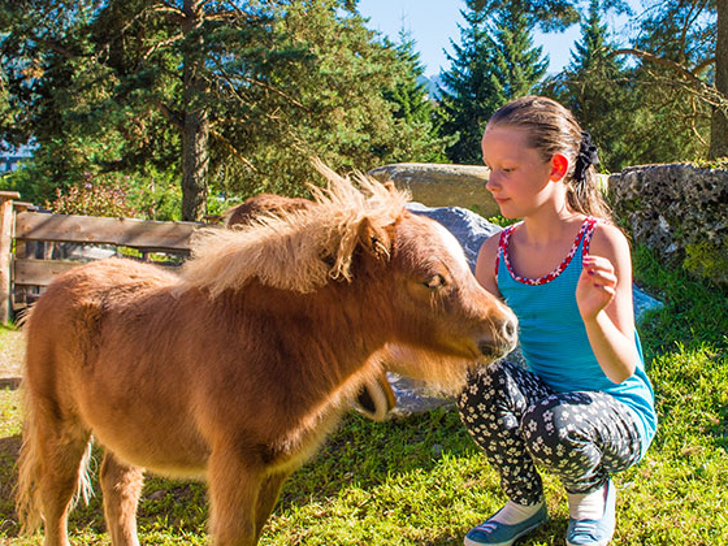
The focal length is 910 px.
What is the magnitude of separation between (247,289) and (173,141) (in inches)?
816

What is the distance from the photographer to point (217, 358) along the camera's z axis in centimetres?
334

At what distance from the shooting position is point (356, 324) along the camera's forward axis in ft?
10.9

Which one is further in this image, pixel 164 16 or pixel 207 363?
pixel 164 16

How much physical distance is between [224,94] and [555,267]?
653 inches

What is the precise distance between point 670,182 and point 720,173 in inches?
17.2

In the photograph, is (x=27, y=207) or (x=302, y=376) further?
(x=27, y=207)

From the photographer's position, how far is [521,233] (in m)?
3.95

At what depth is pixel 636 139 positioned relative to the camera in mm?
17073

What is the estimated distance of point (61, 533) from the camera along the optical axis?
408 centimetres

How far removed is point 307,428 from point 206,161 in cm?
1786

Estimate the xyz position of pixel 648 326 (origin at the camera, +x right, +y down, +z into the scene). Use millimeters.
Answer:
(1997, 376, 6190)

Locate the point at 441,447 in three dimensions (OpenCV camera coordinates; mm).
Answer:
(448, 985, 5105)

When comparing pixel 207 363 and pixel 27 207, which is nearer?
pixel 207 363

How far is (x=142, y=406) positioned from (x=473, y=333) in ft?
4.50

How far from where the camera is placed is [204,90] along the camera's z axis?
19.2m

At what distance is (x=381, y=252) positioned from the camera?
3.20 m

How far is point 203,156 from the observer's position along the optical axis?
20434mm

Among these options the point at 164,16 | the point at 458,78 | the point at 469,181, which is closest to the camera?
the point at 469,181

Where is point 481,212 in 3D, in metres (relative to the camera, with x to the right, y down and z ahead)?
(1.18, -0.59, 8.90)

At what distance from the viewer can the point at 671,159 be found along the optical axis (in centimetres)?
1720

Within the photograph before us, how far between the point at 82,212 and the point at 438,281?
21.6 meters

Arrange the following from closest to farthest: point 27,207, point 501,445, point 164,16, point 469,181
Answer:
point 501,445, point 469,181, point 27,207, point 164,16
